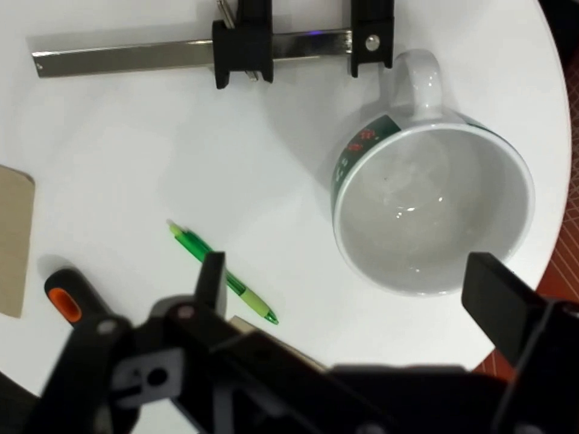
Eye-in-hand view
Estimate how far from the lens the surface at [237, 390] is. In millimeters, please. 90 millimeters
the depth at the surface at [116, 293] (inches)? 16.2 inches
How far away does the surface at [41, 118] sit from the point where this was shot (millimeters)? 335 millimeters
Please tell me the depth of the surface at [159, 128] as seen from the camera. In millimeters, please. 338 millimeters
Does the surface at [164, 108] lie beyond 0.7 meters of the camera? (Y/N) N
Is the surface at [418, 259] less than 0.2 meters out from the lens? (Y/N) N
